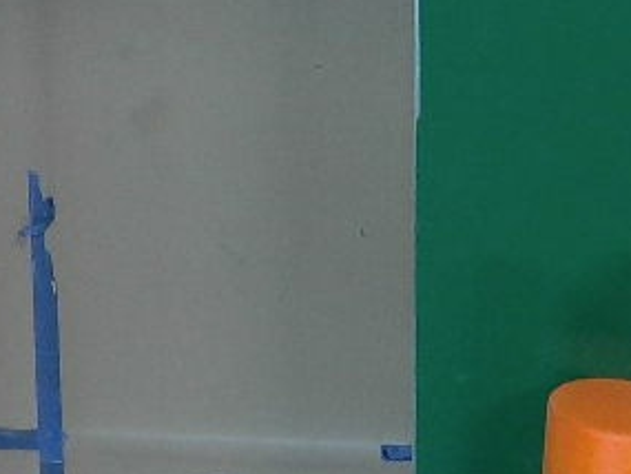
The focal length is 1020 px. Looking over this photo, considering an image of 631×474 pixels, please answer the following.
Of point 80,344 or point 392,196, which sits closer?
point 392,196

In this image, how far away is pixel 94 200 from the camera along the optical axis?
428mm

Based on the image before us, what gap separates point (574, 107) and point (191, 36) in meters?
0.16

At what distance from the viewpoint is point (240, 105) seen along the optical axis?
0.41m

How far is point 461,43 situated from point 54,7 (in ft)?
0.59

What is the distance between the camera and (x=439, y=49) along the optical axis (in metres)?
0.31

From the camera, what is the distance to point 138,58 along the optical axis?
410mm

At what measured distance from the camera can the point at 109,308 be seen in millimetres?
438

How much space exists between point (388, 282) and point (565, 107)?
12.6 cm

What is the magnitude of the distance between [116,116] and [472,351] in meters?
0.18

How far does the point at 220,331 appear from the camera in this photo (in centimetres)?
43.0

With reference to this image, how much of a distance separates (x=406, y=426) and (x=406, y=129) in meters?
0.12

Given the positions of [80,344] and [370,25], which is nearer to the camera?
[370,25]

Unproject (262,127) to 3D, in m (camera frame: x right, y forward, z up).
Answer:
(-0.021, 0.406, 0.043)

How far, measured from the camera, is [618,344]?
32.4 cm

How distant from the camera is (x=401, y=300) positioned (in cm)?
41.1

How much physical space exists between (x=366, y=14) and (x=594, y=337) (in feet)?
0.49

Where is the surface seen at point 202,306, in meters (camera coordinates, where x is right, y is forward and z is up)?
(-0.044, 0.429, -0.027)

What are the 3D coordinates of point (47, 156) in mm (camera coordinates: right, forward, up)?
(-105, 428, 33)

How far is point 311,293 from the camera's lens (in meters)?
0.42
